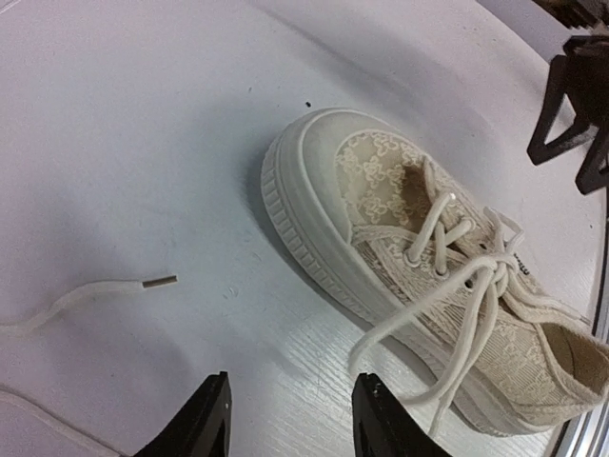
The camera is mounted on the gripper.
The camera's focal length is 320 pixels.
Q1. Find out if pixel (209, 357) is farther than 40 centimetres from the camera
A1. no

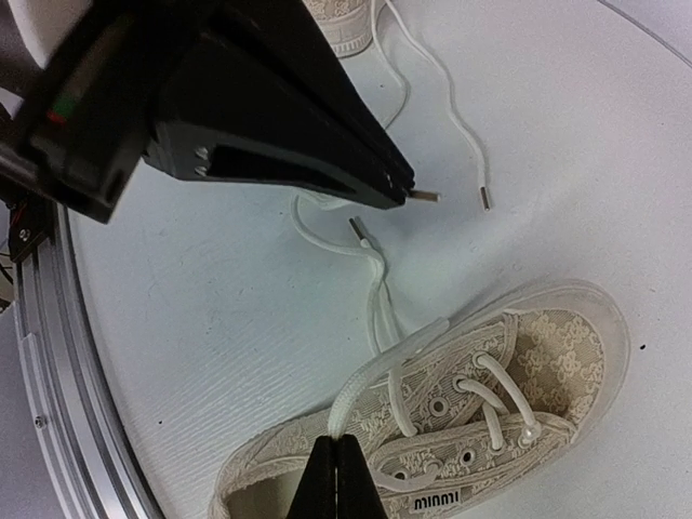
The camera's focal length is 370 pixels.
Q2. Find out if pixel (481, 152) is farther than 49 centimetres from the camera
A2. no

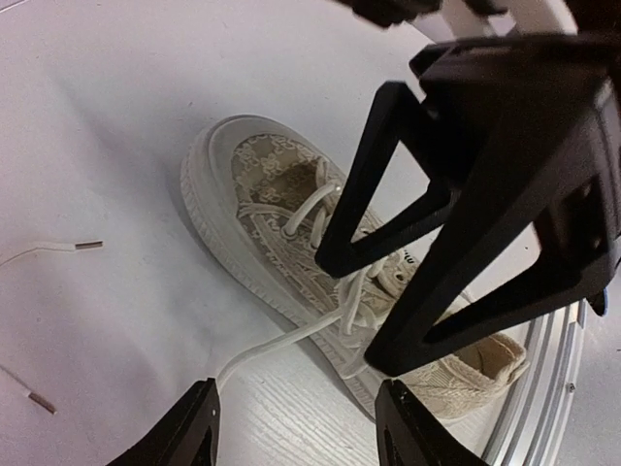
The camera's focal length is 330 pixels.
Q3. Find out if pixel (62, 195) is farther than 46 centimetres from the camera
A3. no

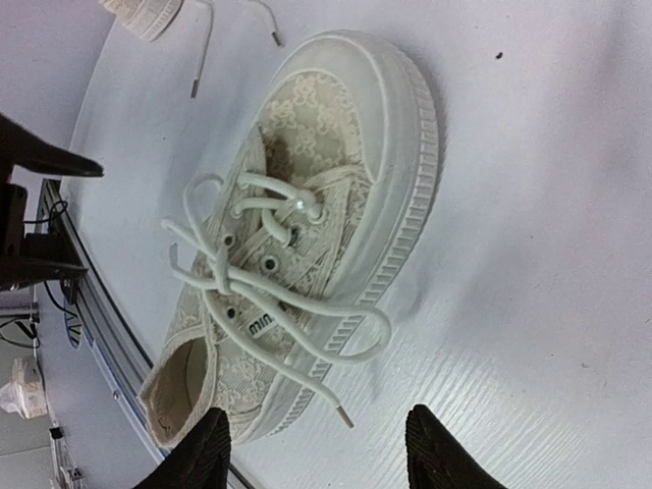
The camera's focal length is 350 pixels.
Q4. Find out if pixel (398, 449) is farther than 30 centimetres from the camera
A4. no

